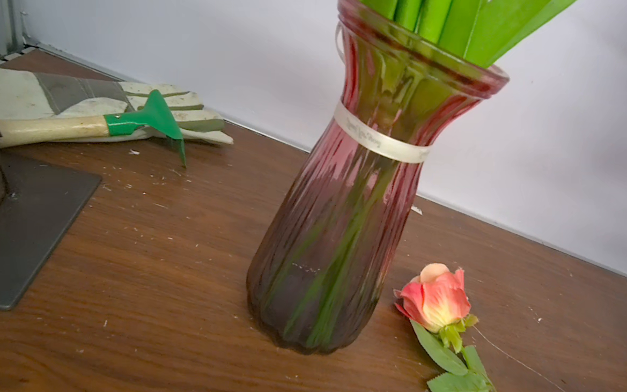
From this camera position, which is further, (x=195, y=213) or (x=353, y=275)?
(x=195, y=213)

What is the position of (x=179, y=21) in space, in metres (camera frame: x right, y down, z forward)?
(-0.168, -0.207, 0.509)

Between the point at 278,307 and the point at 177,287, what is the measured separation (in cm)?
8.3

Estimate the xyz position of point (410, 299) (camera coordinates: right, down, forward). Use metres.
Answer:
(0.092, 0.092, 0.326)

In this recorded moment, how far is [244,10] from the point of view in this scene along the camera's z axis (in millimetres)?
494

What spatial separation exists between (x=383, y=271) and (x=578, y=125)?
1.547 feet

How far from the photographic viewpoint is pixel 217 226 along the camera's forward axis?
35.4 centimetres

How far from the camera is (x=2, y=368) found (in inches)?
8.21

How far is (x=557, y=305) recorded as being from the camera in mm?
465

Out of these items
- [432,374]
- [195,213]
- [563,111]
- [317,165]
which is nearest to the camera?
[317,165]

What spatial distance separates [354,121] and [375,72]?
0.095 ft

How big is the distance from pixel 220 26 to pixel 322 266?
0.388 meters

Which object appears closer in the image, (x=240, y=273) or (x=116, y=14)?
(x=240, y=273)

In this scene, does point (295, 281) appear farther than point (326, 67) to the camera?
No

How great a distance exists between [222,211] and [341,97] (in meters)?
0.202

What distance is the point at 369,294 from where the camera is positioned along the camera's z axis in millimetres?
252

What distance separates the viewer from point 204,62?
532 mm

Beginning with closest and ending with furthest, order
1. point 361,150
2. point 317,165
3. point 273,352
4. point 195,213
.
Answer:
point 361,150, point 317,165, point 273,352, point 195,213

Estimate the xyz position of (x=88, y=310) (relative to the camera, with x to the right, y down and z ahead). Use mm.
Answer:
(-145, 71, 249)

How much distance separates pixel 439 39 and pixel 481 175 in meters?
0.449

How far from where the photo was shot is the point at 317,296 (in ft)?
0.798

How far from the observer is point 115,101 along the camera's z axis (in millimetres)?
434

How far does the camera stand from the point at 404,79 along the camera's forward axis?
0.570ft
